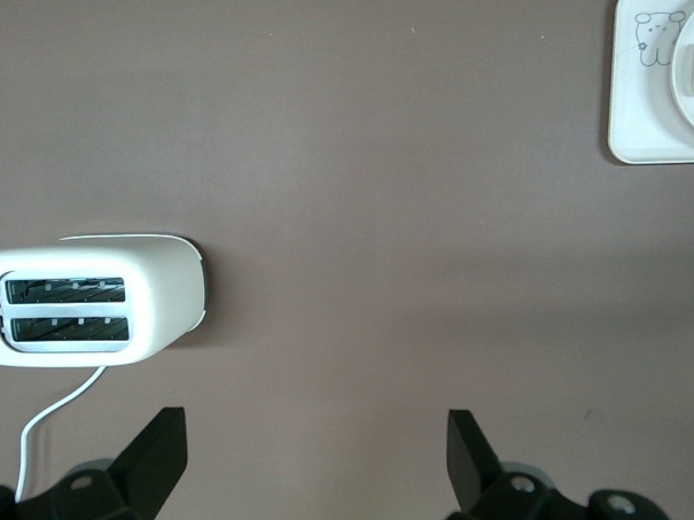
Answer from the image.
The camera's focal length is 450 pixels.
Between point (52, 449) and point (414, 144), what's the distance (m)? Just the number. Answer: 0.687
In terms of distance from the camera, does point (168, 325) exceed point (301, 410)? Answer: No
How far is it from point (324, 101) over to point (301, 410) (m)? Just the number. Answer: 0.426
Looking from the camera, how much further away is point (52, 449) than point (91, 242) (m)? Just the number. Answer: 0.139
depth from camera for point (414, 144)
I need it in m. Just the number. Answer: 0.586
